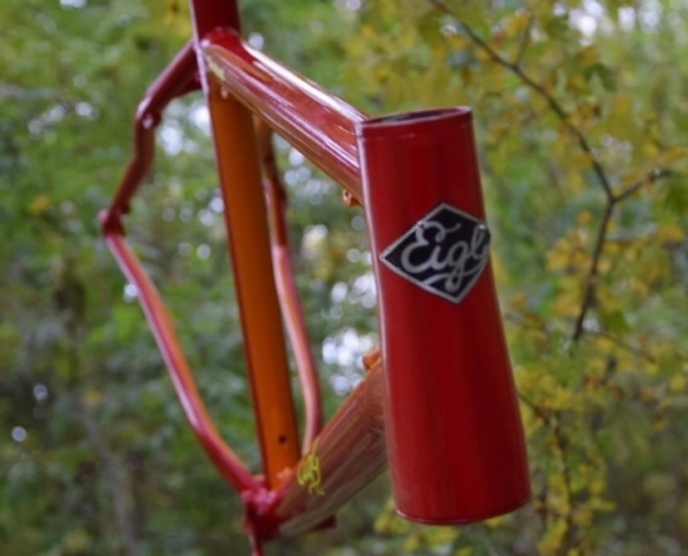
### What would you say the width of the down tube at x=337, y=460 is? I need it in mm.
about 45 millimeters

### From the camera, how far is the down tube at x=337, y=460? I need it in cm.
about 113.5 centimeters

